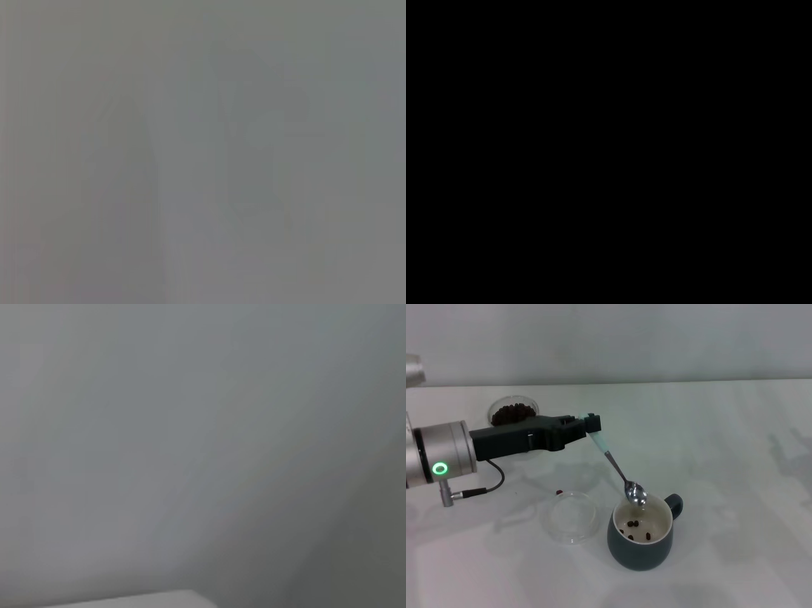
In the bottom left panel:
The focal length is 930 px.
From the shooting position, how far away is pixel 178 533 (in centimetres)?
78.0

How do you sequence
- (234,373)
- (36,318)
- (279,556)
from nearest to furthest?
1. (36,318)
2. (234,373)
3. (279,556)

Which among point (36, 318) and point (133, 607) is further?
point (133, 607)

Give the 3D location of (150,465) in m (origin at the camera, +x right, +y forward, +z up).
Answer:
(-0.038, 0.674, -0.007)

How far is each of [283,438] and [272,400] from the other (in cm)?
7.0

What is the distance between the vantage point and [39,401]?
0.54 m

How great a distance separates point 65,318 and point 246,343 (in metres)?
0.19

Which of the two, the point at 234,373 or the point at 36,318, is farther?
the point at 234,373

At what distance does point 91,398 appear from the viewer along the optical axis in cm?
56.8

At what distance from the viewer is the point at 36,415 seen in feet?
1.77

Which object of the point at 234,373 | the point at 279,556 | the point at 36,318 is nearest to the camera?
the point at 36,318

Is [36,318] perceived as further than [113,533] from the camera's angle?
No

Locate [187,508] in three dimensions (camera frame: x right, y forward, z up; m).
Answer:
(-0.013, 0.760, -0.043)

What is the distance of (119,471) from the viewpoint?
0.65m

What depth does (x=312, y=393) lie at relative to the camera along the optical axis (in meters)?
0.79

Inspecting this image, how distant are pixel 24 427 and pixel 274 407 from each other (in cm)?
27.2

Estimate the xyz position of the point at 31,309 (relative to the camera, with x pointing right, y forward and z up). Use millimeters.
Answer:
(-88, 481, 76)

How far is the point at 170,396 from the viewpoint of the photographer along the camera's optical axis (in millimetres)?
631

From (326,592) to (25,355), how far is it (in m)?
0.65

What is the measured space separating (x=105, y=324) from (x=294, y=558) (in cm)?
55.2

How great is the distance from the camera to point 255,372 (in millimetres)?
694

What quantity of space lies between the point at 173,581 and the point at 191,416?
0.22m

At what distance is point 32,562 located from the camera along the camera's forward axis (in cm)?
64.2
